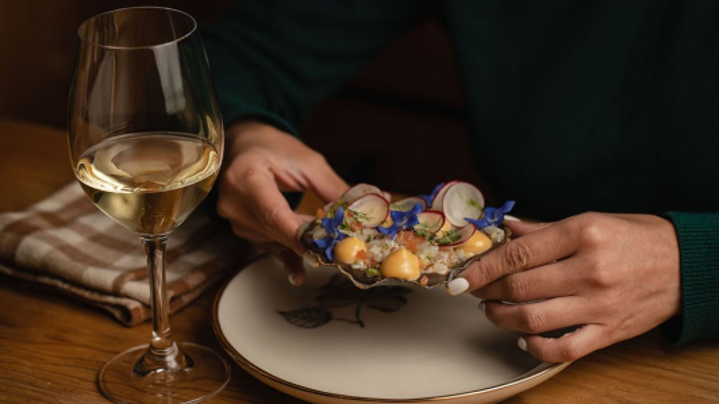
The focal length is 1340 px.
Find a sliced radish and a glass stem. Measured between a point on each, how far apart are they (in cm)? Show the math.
Sliced radish: at (462, 203), depth ≈ 85.8 cm
Glass stem: at (161, 315), depth ≈ 83.6 cm
Difference in the image plane ≈ 20.2 cm
Depth difference = 85.8 − 83.6 = 2.2 cm
Distance = √(difference in the image plane² + depth difference²) = √(20.2² + 2.2²) = 20.3 cm
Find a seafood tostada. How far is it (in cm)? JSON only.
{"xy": [406, 235], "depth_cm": 82.1}
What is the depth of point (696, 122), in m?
1.02
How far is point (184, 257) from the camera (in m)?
0.97
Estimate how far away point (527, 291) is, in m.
0.82
